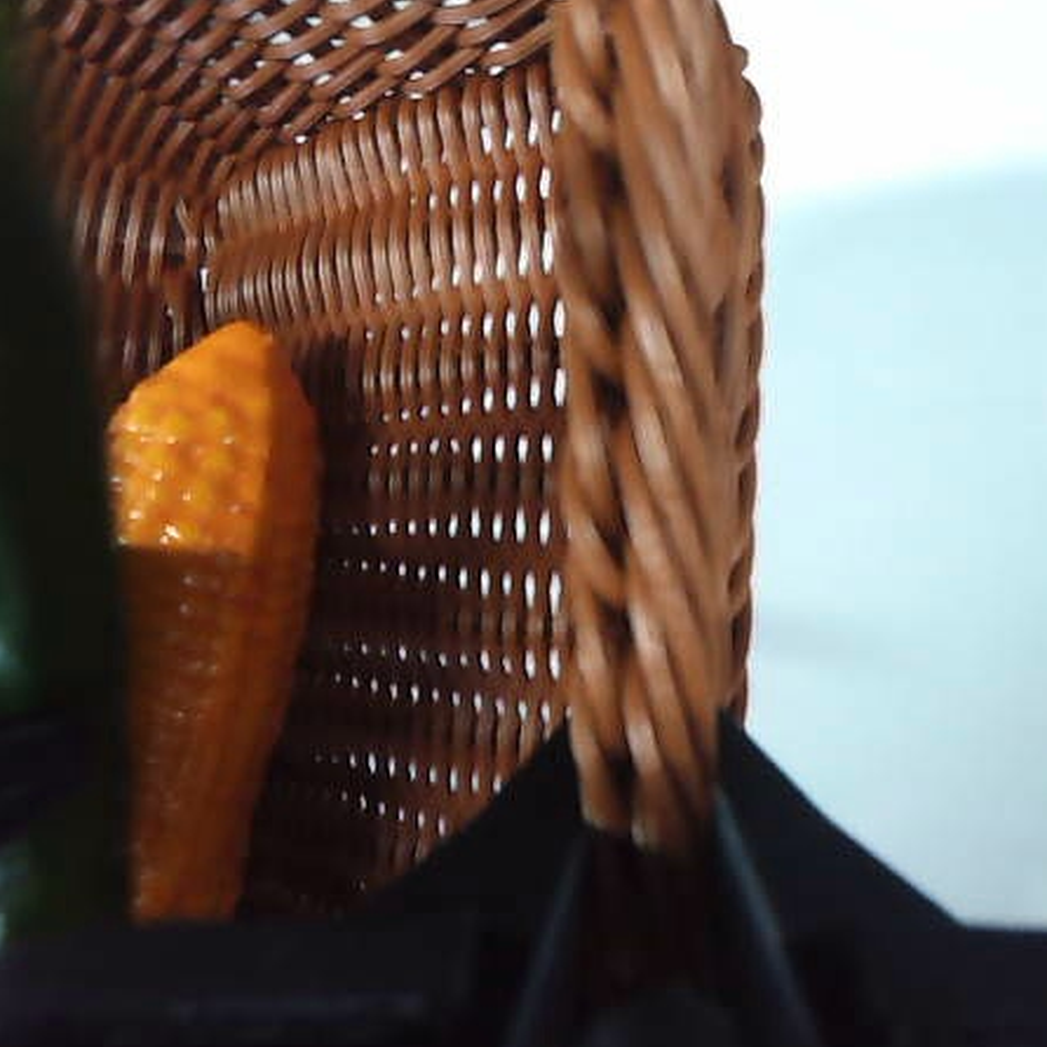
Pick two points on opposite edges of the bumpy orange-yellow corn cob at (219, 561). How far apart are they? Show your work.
True size: about 11.1 cm
Edge pixels: (208, 335), (237, 898)
Size in the image = sqrt((237 - 208)^2 + (898 - 335)^2) = 564 px
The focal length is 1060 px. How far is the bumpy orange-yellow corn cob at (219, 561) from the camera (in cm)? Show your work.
Depth = focal length * true size / size in the image = 1060 * 11.1 / 564 = 20.9 cm
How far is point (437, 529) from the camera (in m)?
0.203
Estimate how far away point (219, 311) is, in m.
0.248
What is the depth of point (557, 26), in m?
0.102
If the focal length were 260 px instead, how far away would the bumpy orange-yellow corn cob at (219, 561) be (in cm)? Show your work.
Depth = focal length * true size / size in the image = 260 * 11.1 / 564 = 5.1 cm
